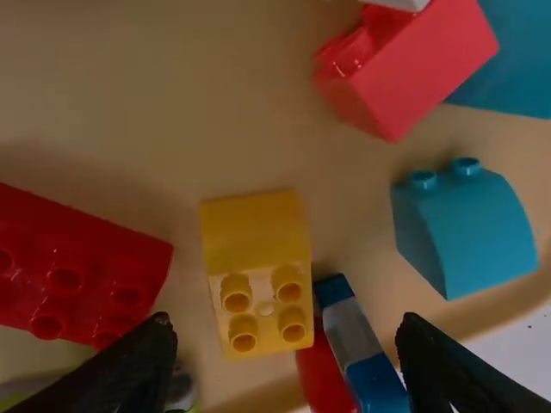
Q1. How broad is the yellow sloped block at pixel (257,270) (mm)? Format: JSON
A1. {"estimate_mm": 31}

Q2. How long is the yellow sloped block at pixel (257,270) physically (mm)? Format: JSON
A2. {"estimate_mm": 53}

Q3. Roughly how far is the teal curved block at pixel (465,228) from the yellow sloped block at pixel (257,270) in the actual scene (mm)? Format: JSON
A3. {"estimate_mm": 66}

